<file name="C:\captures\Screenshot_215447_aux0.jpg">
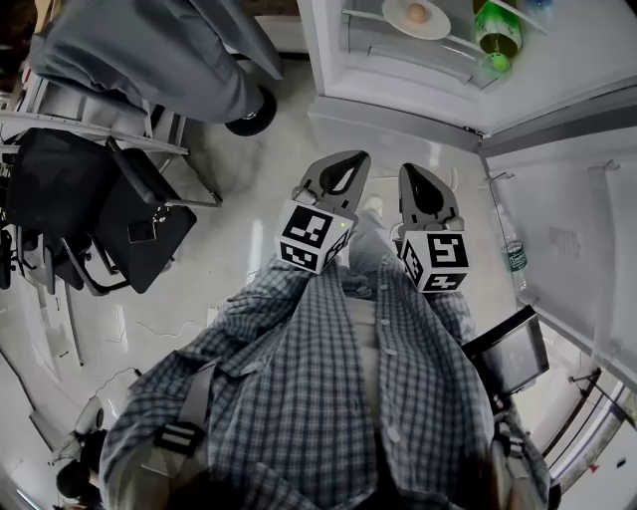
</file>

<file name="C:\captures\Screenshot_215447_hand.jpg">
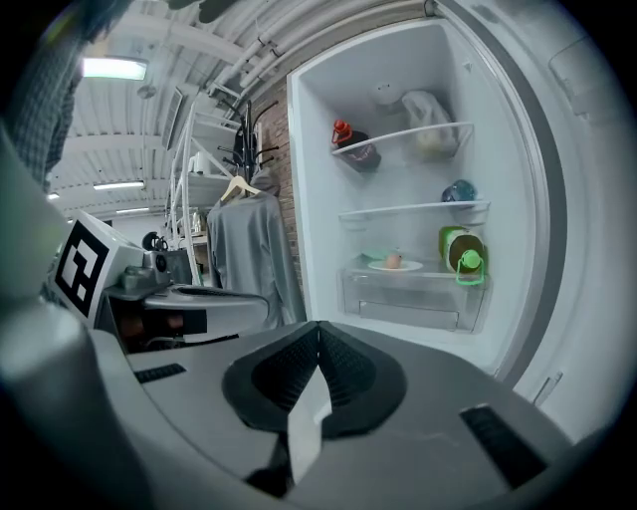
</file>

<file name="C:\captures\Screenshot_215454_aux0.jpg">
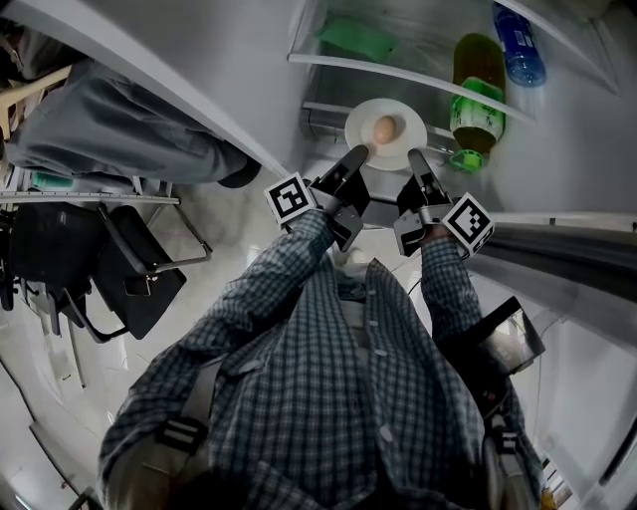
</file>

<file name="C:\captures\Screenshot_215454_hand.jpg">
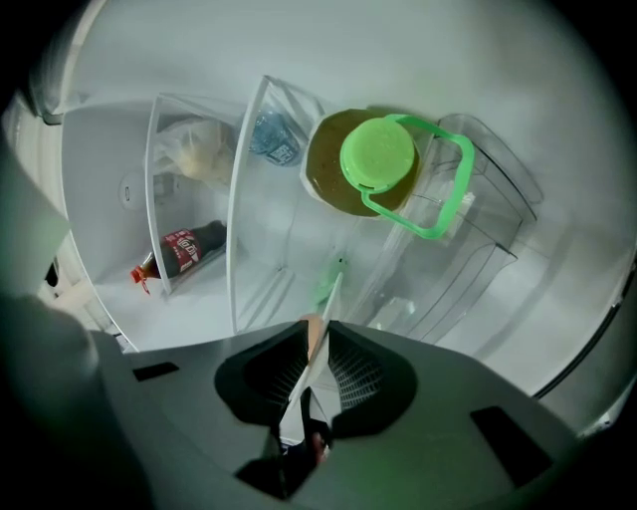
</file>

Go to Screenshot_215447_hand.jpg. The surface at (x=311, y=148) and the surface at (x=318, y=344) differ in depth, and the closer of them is the surface at (x=318, y=344).
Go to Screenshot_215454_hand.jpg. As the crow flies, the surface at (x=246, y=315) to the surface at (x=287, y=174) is 38 centimetres.
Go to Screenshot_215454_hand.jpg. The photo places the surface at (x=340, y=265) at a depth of 34 centimetres.
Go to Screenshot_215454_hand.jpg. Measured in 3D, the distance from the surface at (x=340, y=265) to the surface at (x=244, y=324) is 25 centimetres.
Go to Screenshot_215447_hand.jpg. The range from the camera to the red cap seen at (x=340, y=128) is 36 centimetres.
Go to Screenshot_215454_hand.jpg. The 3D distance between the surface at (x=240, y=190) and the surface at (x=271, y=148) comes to 11 centimetres.
